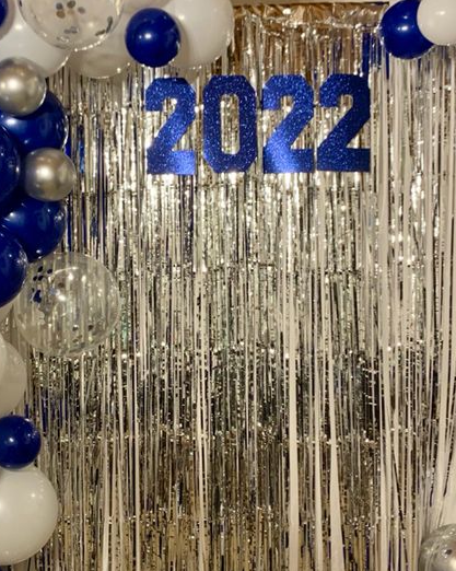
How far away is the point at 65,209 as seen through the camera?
7.26ft

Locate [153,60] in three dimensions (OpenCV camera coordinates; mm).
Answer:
(-162, -487, 1933)

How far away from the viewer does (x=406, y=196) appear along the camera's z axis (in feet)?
7.41

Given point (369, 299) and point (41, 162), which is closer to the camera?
point (41, 162)

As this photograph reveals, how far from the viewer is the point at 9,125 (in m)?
1.93

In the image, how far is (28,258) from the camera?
6.61ft

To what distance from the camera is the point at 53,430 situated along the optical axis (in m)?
2.25

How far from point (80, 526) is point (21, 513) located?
0.33 metres

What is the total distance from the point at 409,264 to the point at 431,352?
0.23 metres

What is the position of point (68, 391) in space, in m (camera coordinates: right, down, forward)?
(-0.41, 0.27, 2.24)

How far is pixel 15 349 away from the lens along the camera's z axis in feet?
7.03

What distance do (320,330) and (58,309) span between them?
0.69 m

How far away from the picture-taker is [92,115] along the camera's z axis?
87.2 inches

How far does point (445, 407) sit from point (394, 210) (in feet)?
1.69

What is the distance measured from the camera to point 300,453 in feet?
7.46

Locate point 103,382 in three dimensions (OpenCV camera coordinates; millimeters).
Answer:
(-320, 248, 2239)

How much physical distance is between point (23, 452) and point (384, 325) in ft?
3.12

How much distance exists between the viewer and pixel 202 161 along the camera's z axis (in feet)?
7.30

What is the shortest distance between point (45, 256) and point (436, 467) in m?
1.12
